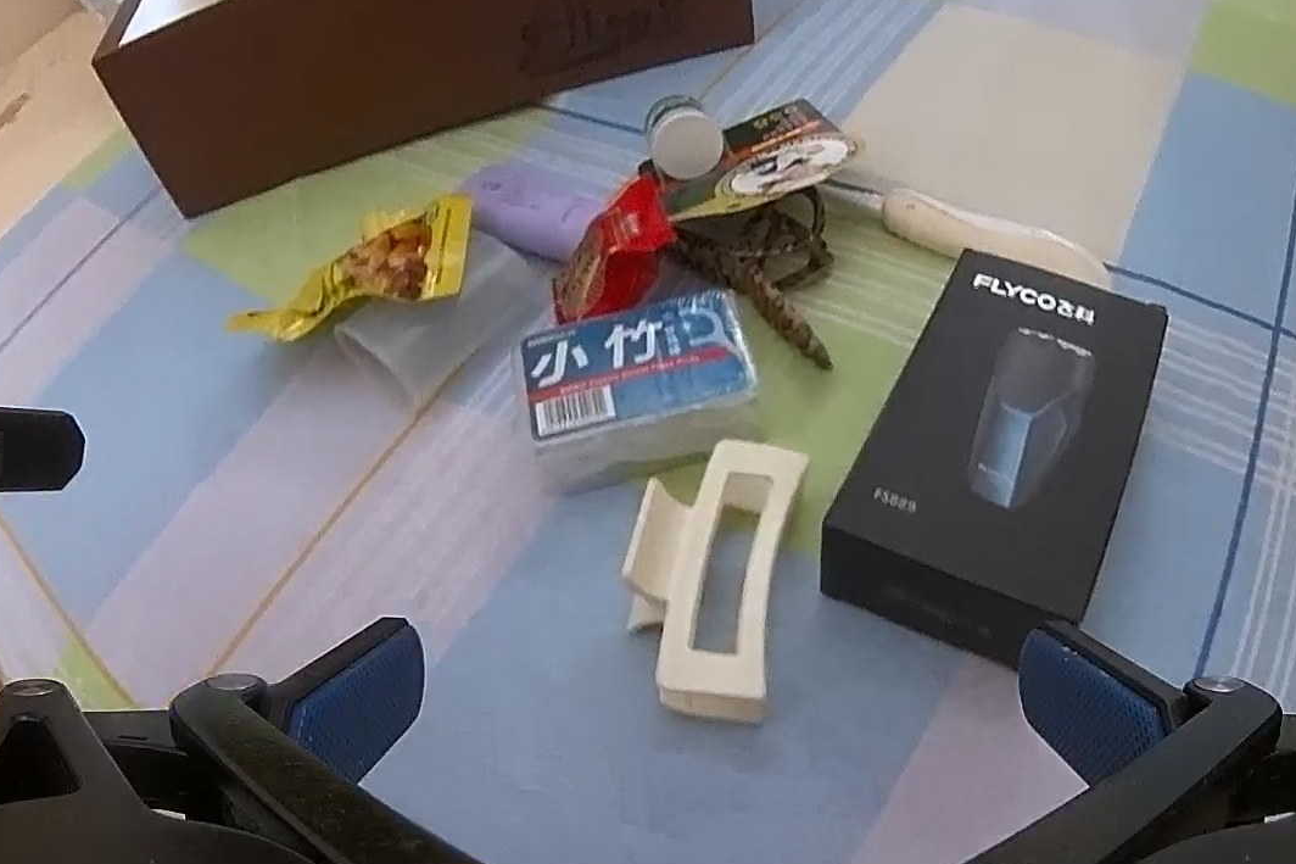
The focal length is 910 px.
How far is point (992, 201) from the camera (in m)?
0.39
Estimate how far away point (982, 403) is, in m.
0.27
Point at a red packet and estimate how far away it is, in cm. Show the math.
Position in the image: (613, 267)
Opposite edges: (583, 236), (654, 282)
Size in pixels = √((654 − 583)² + (282 − 236)²) = 85 px
Actual size ≈ 3.3 cm
Depth = focal length × actual size / size in pixels = 910 × 3.3 / 85 = 35.3 cm
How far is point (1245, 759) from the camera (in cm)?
7.2
